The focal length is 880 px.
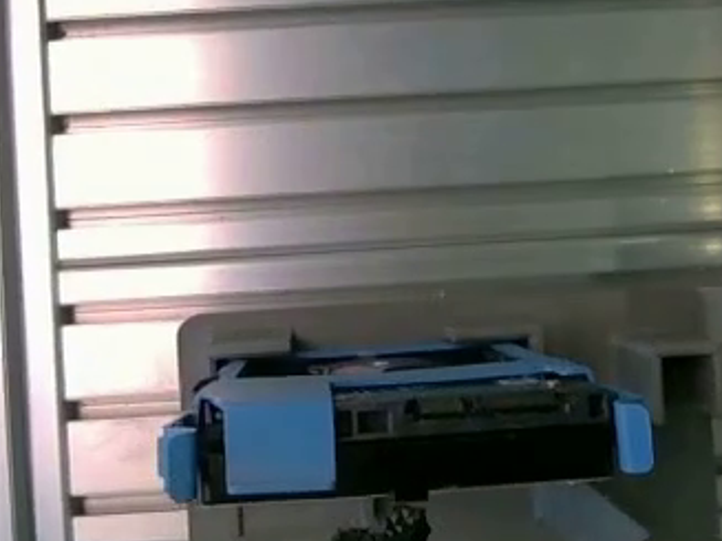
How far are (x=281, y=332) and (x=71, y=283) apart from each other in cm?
9.1

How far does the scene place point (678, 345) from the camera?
329 mm

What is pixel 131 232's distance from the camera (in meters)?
0.361

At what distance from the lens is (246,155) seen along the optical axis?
0.363m

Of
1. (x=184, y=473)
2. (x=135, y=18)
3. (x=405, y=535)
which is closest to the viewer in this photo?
(x=405, y=535)

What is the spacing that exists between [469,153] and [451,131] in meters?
0.012

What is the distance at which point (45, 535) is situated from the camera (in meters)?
0.360

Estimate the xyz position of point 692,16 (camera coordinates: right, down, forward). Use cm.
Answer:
(14.1, -10.8, 37.3)

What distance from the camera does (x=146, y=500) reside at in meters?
0.364

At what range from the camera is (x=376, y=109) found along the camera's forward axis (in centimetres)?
36.6

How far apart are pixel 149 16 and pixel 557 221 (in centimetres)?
19.2

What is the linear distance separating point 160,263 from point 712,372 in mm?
220

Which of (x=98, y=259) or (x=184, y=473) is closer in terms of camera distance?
(x=184, y=473)

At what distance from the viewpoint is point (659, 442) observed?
37.1 centimetres

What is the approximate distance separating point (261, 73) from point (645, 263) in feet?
0.591

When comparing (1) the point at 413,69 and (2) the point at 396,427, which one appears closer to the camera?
(2) the point at 396,427

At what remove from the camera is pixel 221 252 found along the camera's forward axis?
0.364 metres

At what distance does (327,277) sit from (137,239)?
0.264ft

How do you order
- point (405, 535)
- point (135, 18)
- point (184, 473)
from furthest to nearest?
point (135, 18) → point (184, 473) → point (405, 535)

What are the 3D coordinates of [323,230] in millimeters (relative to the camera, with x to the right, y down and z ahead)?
(-16, -17, 365)

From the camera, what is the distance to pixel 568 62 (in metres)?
0.370

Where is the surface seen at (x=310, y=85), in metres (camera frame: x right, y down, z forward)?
(-0.021, -0.078, 0.364)
